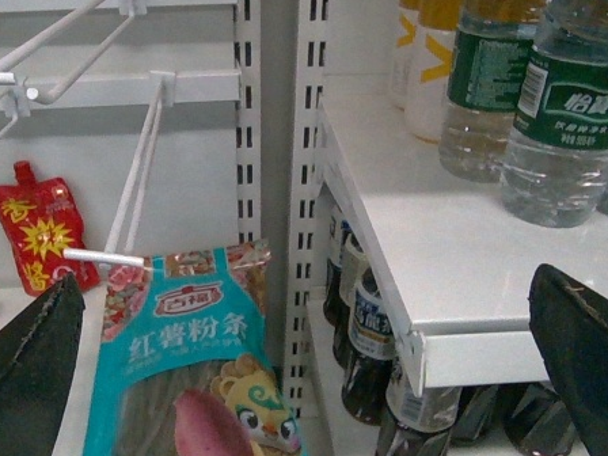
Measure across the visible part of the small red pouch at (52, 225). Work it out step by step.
Actual span ≈ 8.7 cm
Edge pixels: (10, 241), (79, 215)
Span in pixels = √((79 - 10)² + (241 - 215)²) = 74 px
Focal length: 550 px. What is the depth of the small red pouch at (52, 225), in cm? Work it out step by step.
Depth = focal length × actual span / span in pixels = 550 × 8.7 / 74 = 64.7 cm
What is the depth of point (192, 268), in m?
0.66
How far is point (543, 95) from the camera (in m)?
0.34
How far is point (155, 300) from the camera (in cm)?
62.2
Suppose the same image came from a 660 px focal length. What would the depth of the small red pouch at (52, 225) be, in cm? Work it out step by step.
Depth = focal length × actual span / span in pixels = 660 × 8.7 / 74 = 77.6 cm
